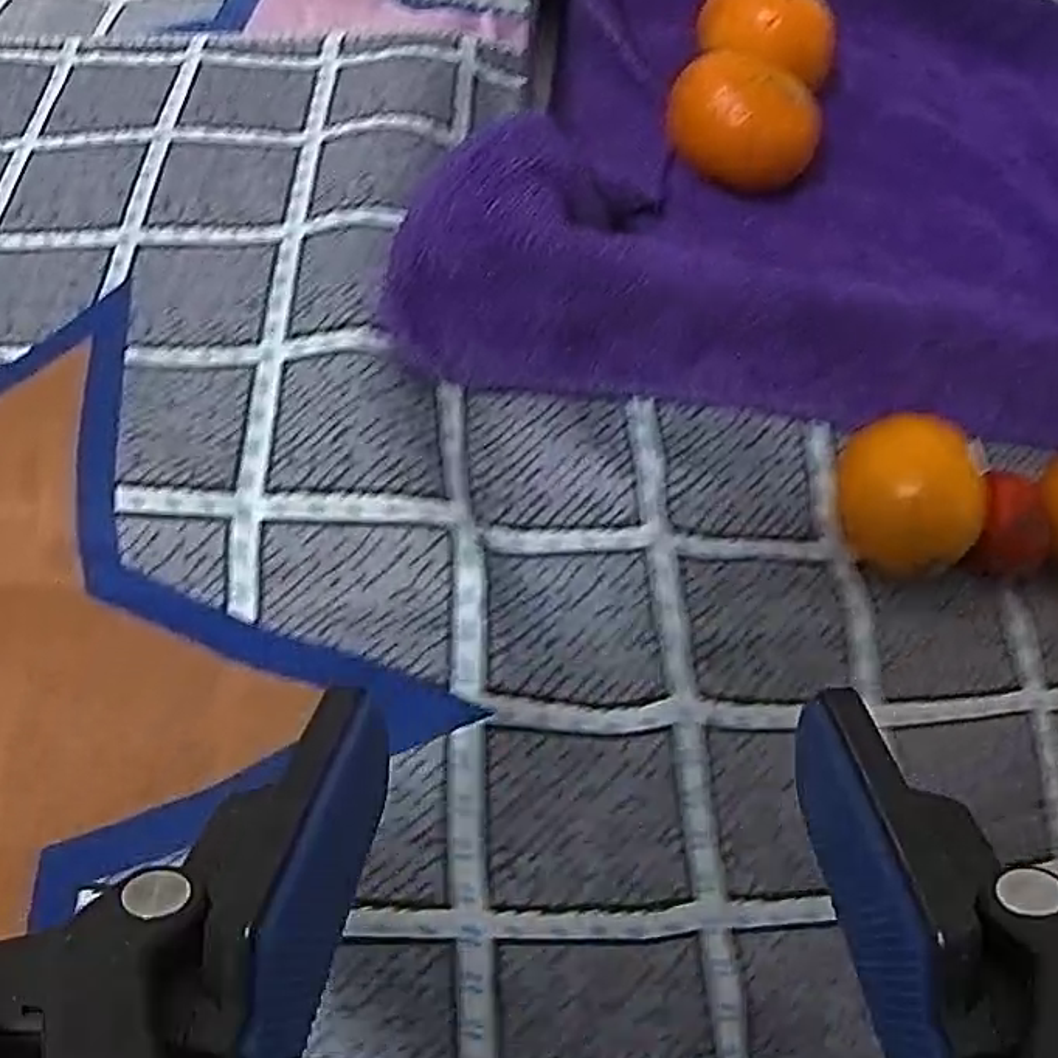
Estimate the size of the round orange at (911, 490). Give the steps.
Real size ≈ 3.3 cm
Edge pixels: (902, 415), (922, 572)
Size in the image = √((922 - 902)² + (572 - 415)²) = 158 px
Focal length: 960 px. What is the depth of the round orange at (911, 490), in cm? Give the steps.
Distance = focal length × real size / size in the image = 960 × 3.3 / 158 = 20.1 cm
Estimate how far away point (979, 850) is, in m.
0.082
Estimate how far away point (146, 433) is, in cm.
17.7
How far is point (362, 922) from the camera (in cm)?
13.6
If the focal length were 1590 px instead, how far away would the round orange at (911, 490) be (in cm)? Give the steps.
Distance = focal length × real size / size in the image = 1590 × 3.3 / 158 = 33.2 cm
